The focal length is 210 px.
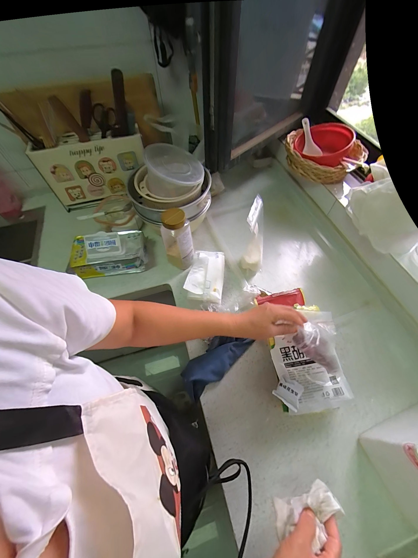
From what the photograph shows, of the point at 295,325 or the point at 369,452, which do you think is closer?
the point at 295,325

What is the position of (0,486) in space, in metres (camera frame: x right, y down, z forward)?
(-0.124, 0.124, 0.128)

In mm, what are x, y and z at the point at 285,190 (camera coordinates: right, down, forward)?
(308, -357, 866)

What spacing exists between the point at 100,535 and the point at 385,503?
20.80 inches

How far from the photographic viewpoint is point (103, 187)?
78.5 cm

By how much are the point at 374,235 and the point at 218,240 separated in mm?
449

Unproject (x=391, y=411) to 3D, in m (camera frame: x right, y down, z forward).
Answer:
(0.414, 0.299, 0.485)

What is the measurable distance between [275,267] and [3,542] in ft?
2.27

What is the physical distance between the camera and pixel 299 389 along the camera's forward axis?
17.49 inches

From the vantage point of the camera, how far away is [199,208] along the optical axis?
0.66m

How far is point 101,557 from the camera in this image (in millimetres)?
169

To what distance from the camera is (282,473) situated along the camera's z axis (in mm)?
440

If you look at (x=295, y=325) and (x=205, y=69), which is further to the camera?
(x=205, y=69)

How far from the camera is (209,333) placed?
38.5cm

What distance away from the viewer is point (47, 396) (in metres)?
0.17

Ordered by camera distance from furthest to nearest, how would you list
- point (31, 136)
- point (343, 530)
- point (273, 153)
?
point (273, 153) > point (31, 136) > point (343, 530)

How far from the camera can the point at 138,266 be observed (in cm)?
67.0

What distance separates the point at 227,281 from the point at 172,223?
24.6cm

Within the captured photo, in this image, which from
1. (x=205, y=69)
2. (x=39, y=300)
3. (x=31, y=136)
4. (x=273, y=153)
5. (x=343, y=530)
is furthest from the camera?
(x=273, y=153)

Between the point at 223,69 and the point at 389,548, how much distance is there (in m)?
1.04

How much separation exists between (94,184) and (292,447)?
0.97 metres

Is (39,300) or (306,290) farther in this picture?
(306,290)

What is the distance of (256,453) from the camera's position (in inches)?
17.88
